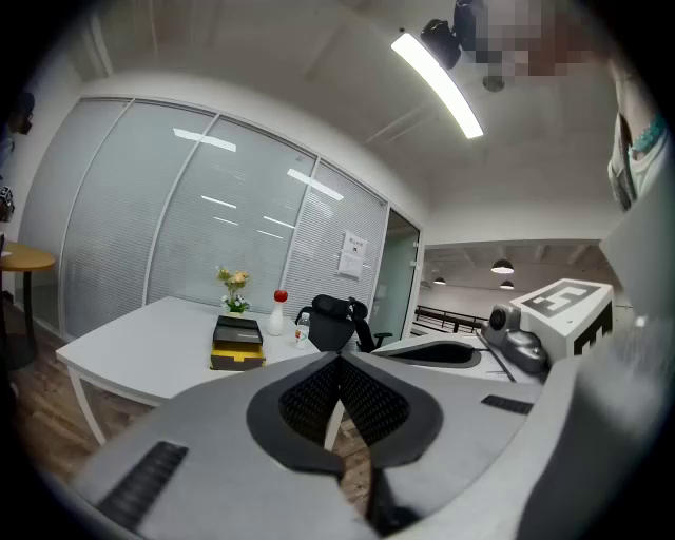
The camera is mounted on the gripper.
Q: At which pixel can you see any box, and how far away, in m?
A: (237, 344), 0.57 meters
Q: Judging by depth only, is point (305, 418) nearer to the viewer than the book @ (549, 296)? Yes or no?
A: Not in view.
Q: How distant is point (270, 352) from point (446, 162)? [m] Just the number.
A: 3.47
